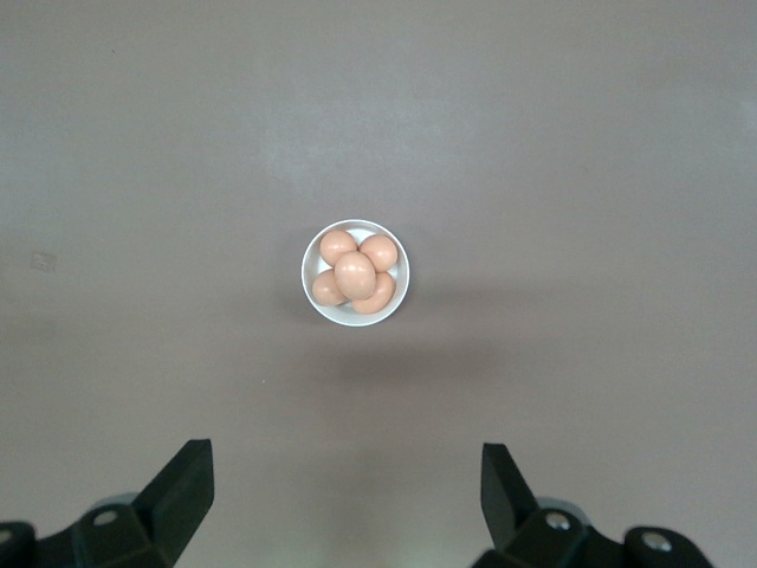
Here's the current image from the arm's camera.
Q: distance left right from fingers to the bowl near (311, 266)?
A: 66 millimetres left
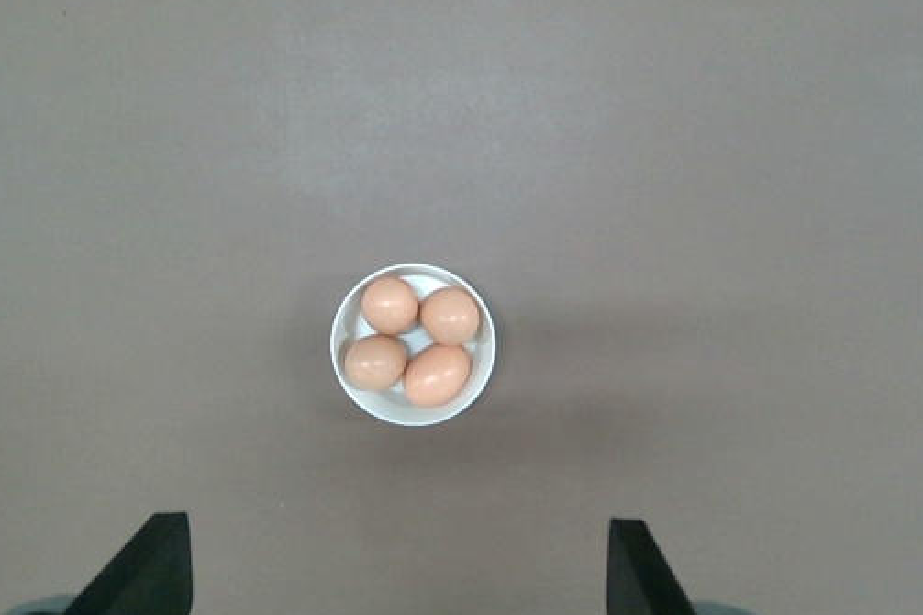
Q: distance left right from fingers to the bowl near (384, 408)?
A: 36 millimetres left
